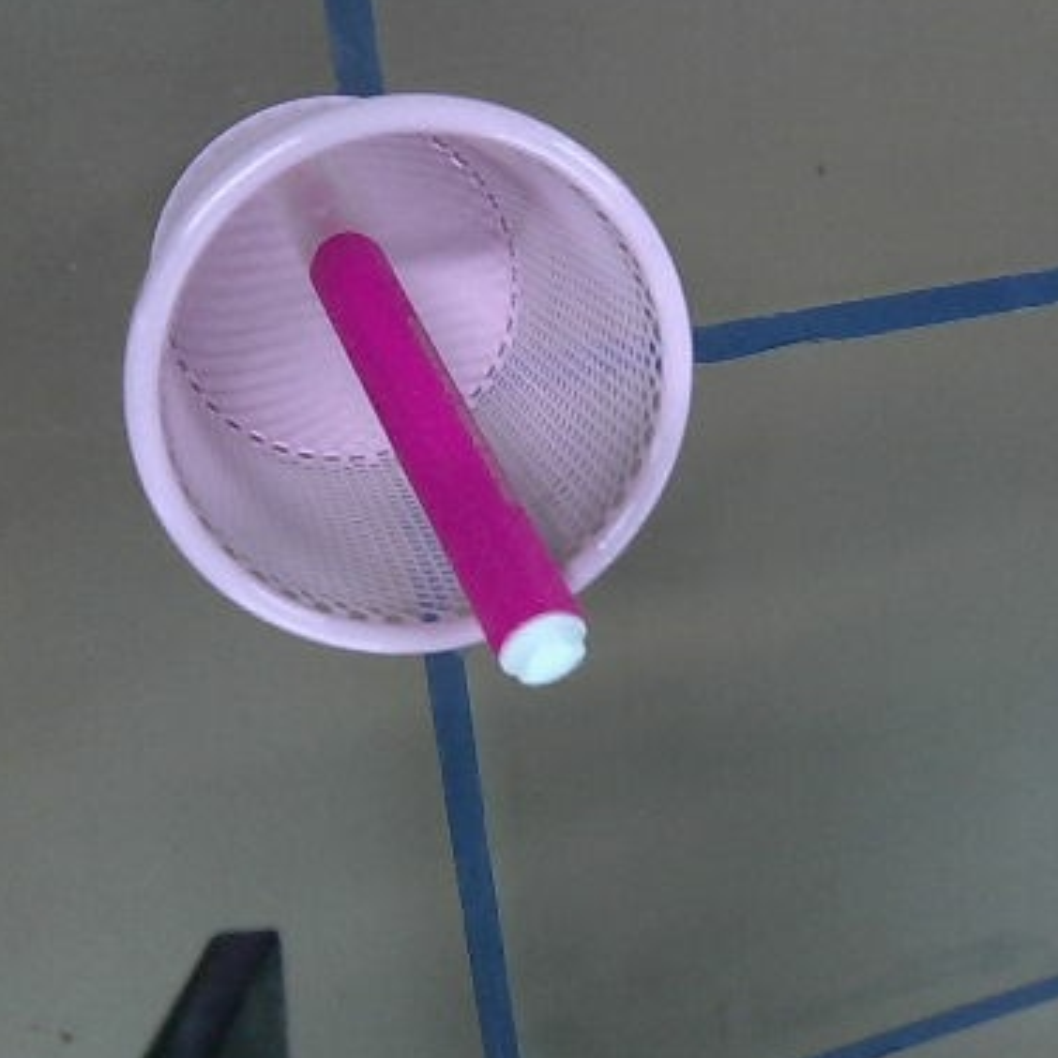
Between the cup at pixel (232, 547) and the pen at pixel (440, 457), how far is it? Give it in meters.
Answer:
0.037 m
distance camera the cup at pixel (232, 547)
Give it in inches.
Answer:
8.3 in
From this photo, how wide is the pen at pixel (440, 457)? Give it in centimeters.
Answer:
1.4 cm
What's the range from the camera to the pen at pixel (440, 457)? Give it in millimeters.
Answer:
223 mm
